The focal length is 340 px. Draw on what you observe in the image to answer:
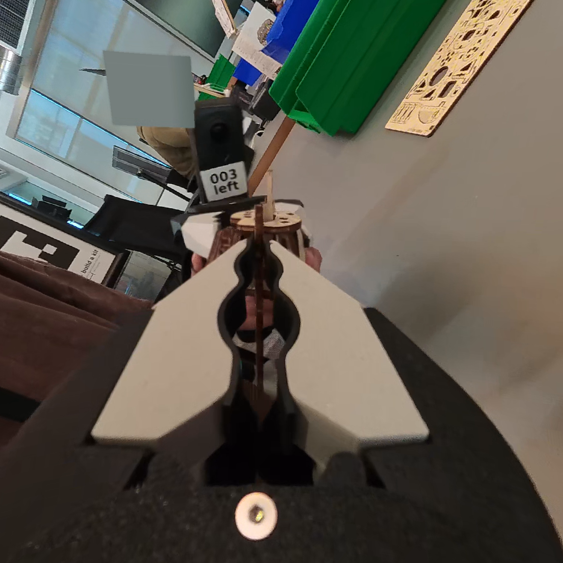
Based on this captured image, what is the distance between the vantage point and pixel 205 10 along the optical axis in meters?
3.138

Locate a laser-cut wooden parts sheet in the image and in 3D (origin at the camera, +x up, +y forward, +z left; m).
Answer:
(473, 46), at (0.218, 0.329, -0.178)

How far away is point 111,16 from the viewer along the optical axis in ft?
13.563

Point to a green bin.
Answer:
(384, 15)

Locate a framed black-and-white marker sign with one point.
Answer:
(29, 245)

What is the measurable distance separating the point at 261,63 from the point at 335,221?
3.038 ft

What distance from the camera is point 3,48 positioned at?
344.4cm

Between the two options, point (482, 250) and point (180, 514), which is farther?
point (482, 250)

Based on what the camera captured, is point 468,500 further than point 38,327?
No

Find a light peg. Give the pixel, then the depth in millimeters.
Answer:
(269, 193), 166 millimeters

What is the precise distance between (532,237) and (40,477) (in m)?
0.249

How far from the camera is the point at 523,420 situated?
0.175 metres

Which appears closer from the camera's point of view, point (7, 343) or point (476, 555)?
point (476, 555)

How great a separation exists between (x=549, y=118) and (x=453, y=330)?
0.499 feet

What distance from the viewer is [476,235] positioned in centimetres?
24.3

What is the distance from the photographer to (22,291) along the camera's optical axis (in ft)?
1.010

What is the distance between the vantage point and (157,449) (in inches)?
2.42

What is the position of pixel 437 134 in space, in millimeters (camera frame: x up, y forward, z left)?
(135, 325, -143)

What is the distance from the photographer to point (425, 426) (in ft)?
0.222

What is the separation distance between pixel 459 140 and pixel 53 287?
40.6cm

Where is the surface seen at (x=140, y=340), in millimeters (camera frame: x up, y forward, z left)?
(-15, 84, 35)
